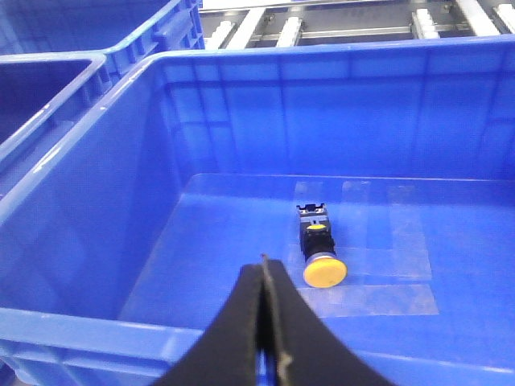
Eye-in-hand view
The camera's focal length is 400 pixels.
width of the yellow-capped push button at column 324, row 273	3.8 cm.
further back: the blue bin at column 179, row 180 or the yellow-capped push button at column 324, row 273	The blue bin.
the yellow-capped push button at column 324, row 273–the blue bin at column 179, row 180 distance	21.6 cm.
